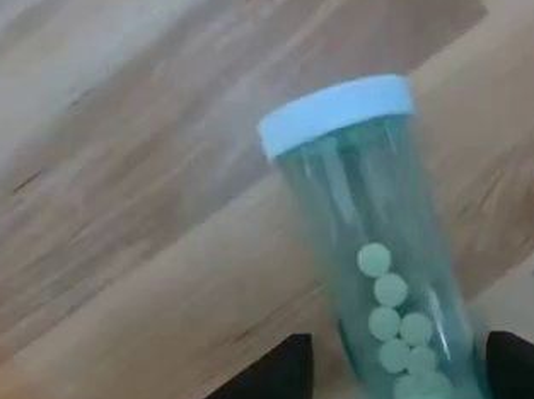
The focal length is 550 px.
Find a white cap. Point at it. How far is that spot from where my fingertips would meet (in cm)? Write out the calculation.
Where the fingertips would meet: pixel (398, 359), depth ≈ 11.0 cm
White cap: pixel (365, 98), depth ≈ 9.4 cm
Forward = object depth - fingertip depth = 9.4 - 11.0 = -1.6 cm
Right of the fingertips ≈ -0.7 cm
Down from the fingertips ≈ -4.7 cm
Distance = √(forward² + right² + down²) = √((-1.6)² + (-0.7)² + (-4.7)²) = 5.0 cm
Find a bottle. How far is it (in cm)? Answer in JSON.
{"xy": [335, 137], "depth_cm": 9.4}
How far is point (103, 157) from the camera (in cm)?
10.8
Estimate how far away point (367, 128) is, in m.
0.10
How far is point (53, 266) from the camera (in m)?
0.11
